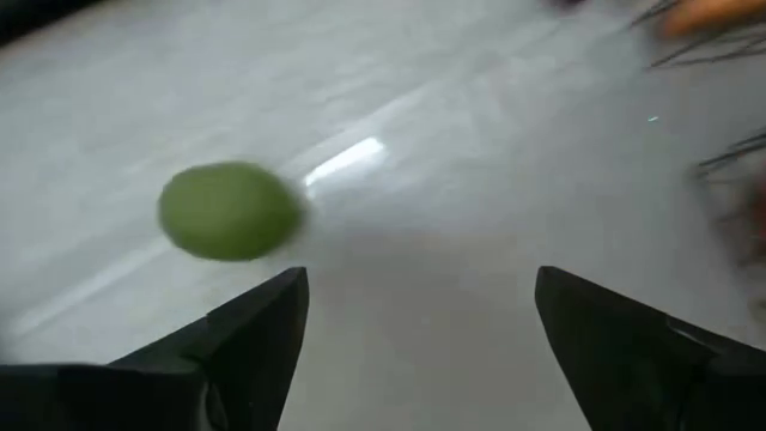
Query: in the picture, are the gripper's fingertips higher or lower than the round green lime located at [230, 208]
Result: The gripper's fingertips are lower in the picture.
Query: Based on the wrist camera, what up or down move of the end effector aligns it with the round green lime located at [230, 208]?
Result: Looks like 0.005 meters up.
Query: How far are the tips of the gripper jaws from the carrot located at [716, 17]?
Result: 0.225 meters away.
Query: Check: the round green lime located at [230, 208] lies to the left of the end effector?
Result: yes
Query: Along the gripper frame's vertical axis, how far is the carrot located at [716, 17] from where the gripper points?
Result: It's 0.086 meters up in the gripper's frame.
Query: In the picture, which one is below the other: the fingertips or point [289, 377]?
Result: Point [289, 377] appears below the fingertips in the picture.
